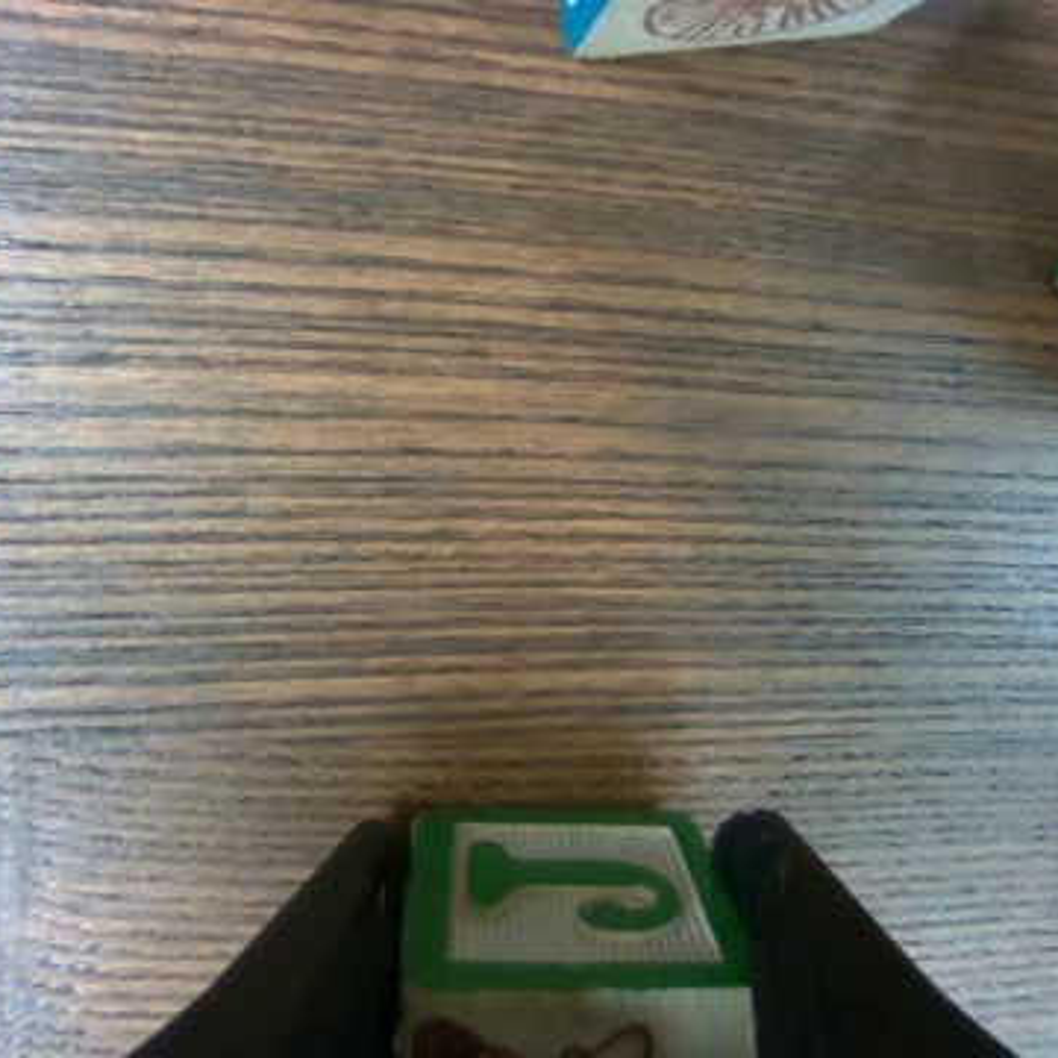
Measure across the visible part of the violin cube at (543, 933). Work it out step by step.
Real size ≈ 2.9 cm
Endpoints: (407, 933), (742, 933)
Size in pixels = 742 - 407 = 335 px
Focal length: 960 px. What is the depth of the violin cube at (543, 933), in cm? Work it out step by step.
Distance = focal length × real size / size in pixels = 960 × 2.9 / 335 = 8.3 cm
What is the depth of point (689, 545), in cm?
10.1
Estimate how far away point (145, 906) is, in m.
0.10
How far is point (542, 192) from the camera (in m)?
0.09
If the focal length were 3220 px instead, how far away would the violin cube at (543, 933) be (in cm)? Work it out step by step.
Distance = focal length × real size / size in pixels = 3220 × 2.9 / 335 = 27.9 cm
